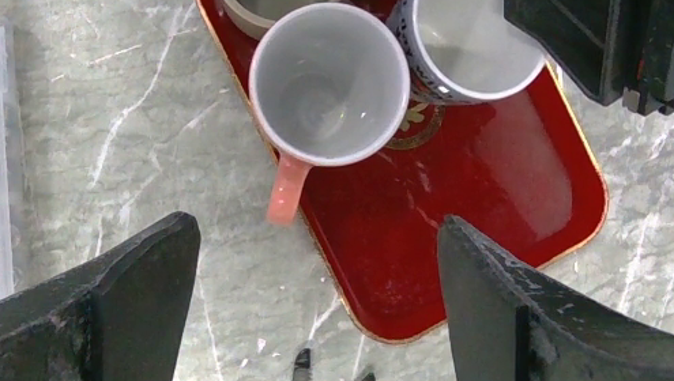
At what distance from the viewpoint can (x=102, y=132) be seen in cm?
31.9

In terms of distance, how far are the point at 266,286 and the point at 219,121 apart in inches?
3.77

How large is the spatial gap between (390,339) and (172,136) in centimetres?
16.3

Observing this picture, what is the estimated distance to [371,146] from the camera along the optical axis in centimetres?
24.6

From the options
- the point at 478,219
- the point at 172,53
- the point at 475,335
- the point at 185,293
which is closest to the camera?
the point at 475,335

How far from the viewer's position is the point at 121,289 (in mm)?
100

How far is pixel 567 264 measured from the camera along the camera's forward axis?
1.182 feet

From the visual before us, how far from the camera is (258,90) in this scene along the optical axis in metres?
0.247

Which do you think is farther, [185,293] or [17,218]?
[17,218]

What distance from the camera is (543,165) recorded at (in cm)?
35.5

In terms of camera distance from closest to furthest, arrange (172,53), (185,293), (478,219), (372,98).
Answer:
(185,293), (372,98), (172,53), (478,219)

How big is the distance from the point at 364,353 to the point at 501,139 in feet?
0.489

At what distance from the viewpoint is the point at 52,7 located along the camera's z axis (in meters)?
0.315

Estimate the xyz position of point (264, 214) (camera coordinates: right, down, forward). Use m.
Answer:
(-0.041, 0.013, 0.333)

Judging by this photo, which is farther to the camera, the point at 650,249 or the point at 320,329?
the point at 650,249

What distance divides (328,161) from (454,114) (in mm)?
129

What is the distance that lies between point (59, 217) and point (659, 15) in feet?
0.963

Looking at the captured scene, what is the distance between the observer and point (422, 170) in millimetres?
344

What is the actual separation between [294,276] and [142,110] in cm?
12.5

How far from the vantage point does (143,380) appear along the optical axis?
0.113m

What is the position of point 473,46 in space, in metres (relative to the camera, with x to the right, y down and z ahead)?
(0.068, -0.072, 0.289)

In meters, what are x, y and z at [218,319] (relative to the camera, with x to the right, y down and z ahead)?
(-0.065, 0.070, 0.329)

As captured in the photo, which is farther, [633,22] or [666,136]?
[666,136]
